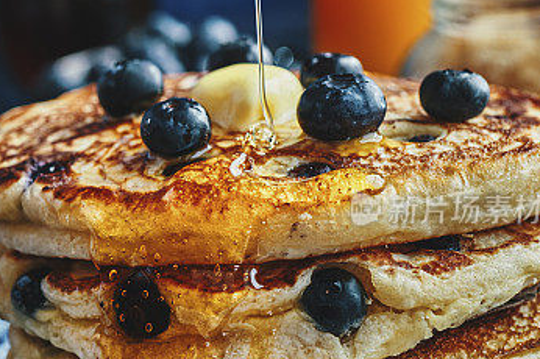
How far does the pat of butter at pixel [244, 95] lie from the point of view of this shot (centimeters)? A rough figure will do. That's 40 cm.
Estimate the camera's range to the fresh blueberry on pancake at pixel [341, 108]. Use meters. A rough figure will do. About 0.38 m from the camera.
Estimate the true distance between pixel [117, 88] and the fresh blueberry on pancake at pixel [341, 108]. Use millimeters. My estimate is 59 mm.
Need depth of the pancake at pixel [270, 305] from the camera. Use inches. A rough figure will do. 14 in.
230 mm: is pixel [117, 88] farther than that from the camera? yes
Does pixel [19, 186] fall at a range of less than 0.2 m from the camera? no
